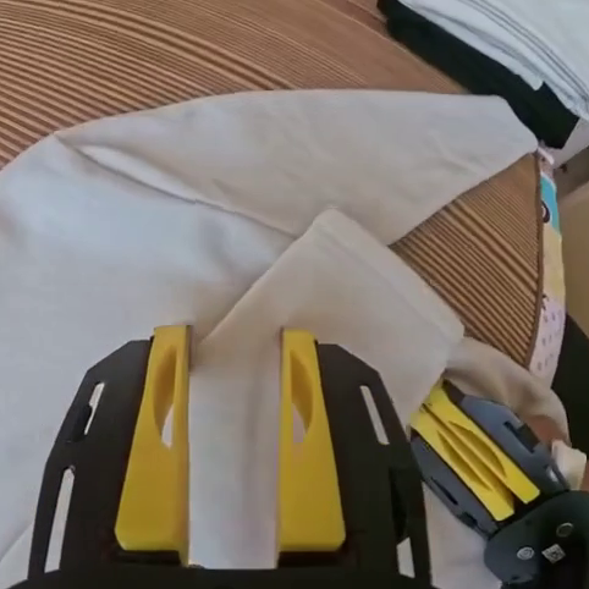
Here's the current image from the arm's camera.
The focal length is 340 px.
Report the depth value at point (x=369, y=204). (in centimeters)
22.8 centimeters
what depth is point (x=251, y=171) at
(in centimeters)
20.0 centimeters
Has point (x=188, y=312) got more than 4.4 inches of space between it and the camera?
Yes
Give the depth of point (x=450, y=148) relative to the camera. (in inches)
11.3 inches
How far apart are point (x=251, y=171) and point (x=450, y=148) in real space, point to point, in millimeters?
197 millimeters
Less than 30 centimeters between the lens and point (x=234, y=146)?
Yes
